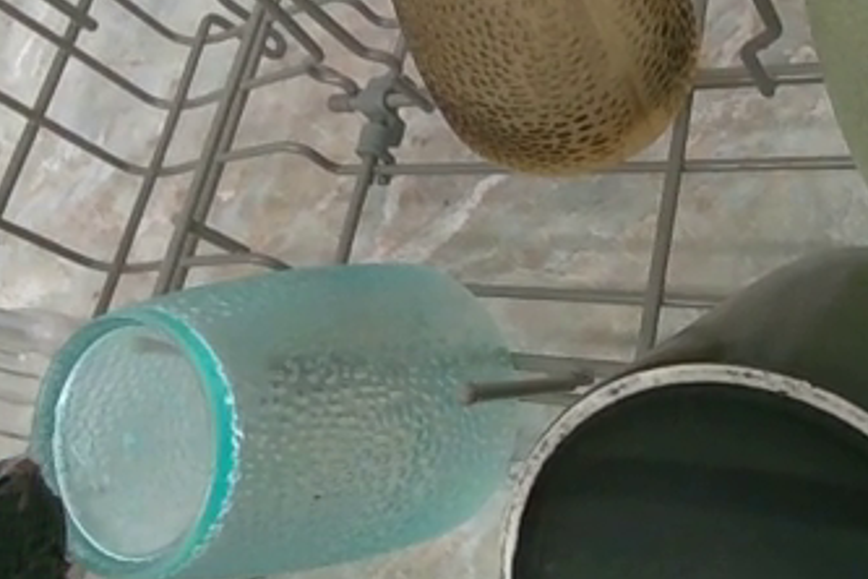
Query: From the camera's view, to reach the dark mug, which way must the light blue cup travel horizontally?
Result: right
Query: down or up in the image to bring the gripper closer to the dark mug?
Result: down
